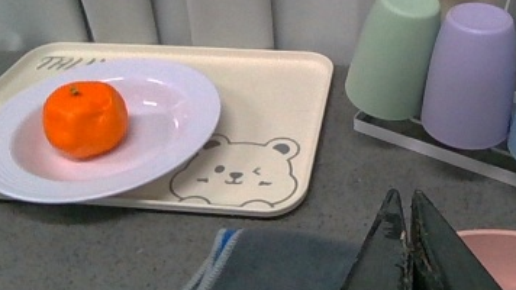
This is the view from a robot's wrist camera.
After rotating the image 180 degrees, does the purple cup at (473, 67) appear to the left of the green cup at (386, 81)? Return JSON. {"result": "yes"}
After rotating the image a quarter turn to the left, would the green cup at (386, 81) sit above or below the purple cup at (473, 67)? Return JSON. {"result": "below"}
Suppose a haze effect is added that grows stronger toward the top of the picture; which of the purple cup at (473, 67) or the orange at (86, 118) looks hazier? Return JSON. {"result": "the purple cup"}
